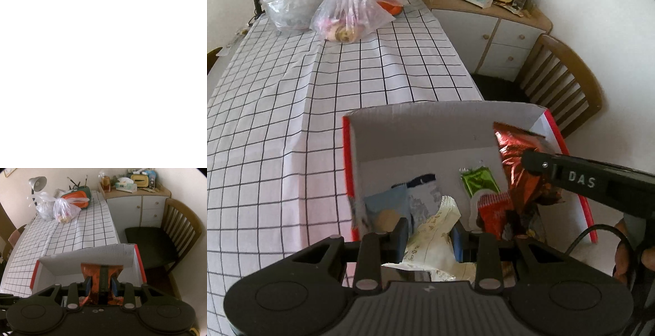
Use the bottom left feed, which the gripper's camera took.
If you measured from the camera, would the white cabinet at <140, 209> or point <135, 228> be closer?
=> white cabinet at <140, 209>
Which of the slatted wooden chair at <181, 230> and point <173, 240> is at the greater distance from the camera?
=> point <173, 240>
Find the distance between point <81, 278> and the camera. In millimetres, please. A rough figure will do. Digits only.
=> 301
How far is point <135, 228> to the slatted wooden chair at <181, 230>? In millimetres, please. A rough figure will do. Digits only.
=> 434
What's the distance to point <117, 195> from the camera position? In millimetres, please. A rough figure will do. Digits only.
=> 618
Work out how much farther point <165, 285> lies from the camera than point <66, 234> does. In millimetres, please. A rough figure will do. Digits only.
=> 384
